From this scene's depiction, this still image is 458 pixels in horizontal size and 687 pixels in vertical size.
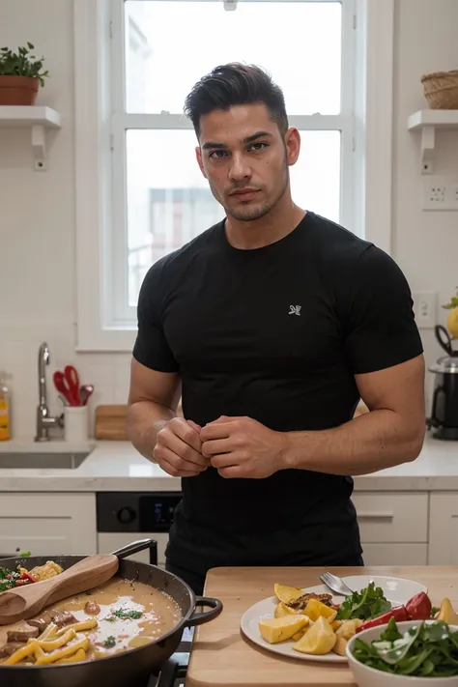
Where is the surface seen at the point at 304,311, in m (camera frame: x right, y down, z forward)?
(0.14, -0.06, 1.64)

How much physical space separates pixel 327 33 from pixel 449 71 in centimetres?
56

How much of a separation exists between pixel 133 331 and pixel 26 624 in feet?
6.00

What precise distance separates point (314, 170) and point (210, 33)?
60cm

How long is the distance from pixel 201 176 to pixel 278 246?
152 centimetres

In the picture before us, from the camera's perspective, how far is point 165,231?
3.18 m

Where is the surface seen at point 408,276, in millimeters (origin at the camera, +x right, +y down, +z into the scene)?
(610, -227, 3037)

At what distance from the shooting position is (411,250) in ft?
9.95

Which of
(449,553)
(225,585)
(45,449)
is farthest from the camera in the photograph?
(45,449)

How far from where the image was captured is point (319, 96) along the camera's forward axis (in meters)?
3.17

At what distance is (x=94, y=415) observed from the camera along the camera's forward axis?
3.04 meters

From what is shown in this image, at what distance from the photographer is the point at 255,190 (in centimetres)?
164

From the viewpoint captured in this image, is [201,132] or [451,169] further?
[451,169]

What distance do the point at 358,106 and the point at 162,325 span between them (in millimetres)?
1624

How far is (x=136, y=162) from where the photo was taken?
3166 mm

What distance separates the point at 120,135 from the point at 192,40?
1.39ft

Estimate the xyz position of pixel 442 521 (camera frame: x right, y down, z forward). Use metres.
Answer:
(0.59, 0.49, 2.46)

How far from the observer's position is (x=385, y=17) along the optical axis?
2.94 meters

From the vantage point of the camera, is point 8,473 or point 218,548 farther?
point 8,473

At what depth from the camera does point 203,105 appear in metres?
1.66

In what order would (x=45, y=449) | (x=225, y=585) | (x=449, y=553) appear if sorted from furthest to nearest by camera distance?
(x=45, y=449) > (x=449, y=553) > (x=225, y=585)

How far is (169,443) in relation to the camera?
4.94ft

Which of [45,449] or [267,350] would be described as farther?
[45,449]
